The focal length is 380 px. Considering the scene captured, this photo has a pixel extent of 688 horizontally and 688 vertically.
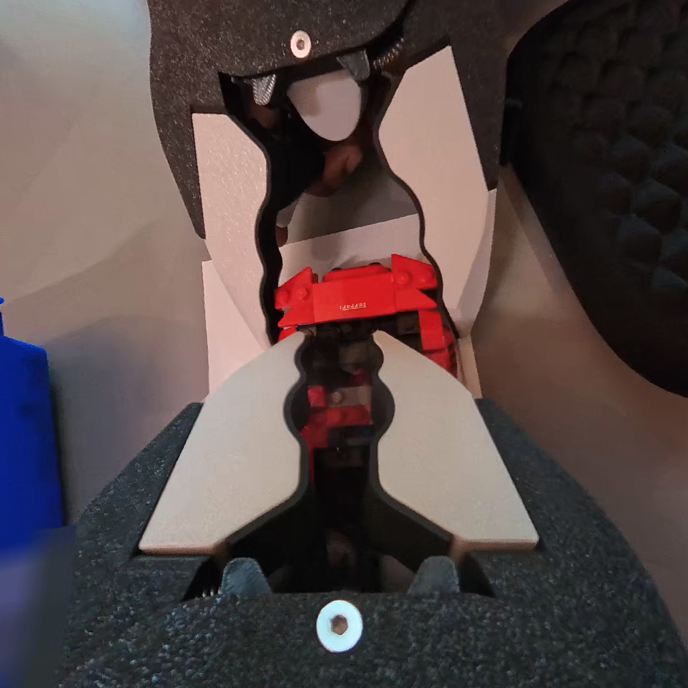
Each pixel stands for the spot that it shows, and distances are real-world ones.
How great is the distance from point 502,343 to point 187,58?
15.1 cm

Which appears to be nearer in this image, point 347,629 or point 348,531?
point 347,629

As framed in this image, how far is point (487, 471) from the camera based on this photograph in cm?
7.5

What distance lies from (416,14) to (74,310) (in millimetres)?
225

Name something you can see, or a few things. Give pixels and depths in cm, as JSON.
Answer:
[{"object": "black dimpled mat", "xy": [670, 155], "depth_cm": 14.7}, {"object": "red lego car", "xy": [353, 302], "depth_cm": 14.8}]

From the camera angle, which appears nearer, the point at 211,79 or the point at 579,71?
the point at 211,79

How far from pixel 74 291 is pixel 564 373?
0.870ft

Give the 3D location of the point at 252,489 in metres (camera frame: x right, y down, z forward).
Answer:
(-0.018, 0.028, 0.071)

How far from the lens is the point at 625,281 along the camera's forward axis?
14.2cm

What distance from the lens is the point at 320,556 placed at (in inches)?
5.66

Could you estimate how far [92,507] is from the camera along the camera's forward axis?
6.8cm

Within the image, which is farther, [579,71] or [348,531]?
[579,71]

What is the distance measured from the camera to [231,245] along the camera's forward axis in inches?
5.62

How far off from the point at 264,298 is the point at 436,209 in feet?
0.23

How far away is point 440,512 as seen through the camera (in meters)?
0.07

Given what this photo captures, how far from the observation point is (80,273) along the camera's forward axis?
229 mm

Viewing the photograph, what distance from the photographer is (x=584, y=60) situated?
16.4 centimetres

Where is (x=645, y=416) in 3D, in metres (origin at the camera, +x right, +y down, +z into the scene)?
(0.114, 0.028, 0.144)
